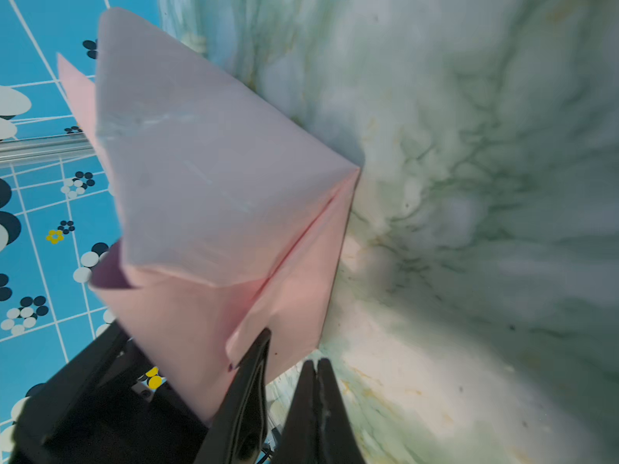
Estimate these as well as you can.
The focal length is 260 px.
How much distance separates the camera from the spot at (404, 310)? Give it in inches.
4 inches.
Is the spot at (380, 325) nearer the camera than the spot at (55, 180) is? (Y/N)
Y.
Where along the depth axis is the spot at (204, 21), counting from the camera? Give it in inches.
8 inches.
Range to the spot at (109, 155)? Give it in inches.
3 inches.
